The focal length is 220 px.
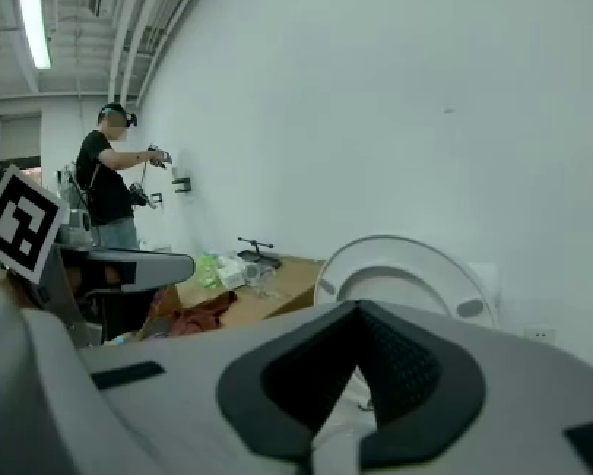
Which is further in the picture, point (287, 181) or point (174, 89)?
point (174, 89)

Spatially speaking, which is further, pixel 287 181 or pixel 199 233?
pixel 199 233

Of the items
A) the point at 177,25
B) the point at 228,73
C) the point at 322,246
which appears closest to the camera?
the point at 322,246

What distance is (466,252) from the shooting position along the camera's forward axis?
16.86 inches

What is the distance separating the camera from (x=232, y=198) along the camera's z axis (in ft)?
3.738

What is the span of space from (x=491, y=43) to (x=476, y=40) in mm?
34

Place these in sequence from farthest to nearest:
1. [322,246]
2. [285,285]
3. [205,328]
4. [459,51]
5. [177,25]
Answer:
[177,25], [322,246], [285,285], [205,328], [459,51]

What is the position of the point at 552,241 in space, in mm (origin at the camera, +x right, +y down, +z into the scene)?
(529, 45, 276)

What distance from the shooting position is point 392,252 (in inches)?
13.61

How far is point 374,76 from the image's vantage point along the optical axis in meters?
0.450

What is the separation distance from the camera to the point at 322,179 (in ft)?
2.238

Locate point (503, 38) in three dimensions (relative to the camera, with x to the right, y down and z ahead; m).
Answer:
(0.411, -0.405, 0.204)

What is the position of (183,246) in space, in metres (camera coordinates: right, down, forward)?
(-1.066, 0.107, 2.103)

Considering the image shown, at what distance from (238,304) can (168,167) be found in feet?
6.143

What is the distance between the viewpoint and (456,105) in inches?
13.31

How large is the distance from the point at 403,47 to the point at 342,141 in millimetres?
309

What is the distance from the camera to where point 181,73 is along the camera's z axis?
1421 millimetres

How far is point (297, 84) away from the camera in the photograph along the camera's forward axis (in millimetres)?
644

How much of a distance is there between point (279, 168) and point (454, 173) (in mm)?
609

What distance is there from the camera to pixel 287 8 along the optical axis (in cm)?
57.9

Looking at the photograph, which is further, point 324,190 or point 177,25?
point 177,25

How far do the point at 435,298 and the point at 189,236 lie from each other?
192.2 cm

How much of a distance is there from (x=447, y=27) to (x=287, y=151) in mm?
630
